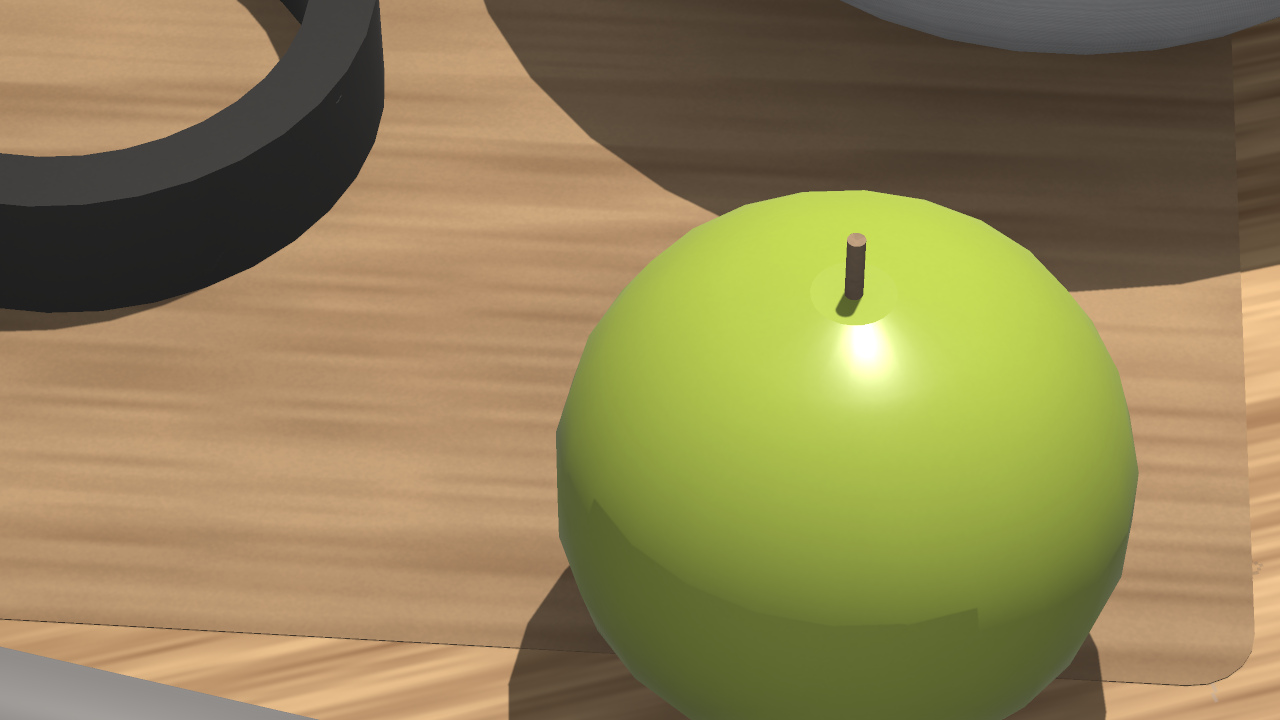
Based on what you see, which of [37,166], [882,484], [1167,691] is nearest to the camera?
[882,484]

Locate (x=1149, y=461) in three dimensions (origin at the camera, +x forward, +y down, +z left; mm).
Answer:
(589, 15, -77)

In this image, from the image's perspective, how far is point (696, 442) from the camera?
505 mm

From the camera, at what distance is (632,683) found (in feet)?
1.842

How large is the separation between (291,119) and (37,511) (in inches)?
2.91

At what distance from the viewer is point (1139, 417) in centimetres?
59.5

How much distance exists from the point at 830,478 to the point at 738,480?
0.48 inches

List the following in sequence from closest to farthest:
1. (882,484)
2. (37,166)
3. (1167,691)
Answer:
(882,484) → (1167,691) → (37,166)

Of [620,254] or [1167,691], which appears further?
[620,254]

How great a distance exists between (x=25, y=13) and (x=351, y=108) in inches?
2.83

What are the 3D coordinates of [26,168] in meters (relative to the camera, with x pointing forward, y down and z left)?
(0.599, -0.030, 0.095)

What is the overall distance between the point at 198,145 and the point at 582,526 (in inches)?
4.51

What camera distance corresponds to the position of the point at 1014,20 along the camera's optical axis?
1.967 ft

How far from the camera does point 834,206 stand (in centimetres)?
52.7

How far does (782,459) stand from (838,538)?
0.49 inches

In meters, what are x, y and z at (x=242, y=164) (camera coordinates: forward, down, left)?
(0.600, -0.030, 0.062)

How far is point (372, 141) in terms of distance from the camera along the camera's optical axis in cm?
63.5

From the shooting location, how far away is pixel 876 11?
62.0 centimetres

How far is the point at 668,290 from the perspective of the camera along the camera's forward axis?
1.709ft

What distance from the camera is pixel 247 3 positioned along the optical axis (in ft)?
2.161

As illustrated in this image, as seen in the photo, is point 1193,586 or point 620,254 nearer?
point 1193,586

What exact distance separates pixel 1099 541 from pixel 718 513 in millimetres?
53
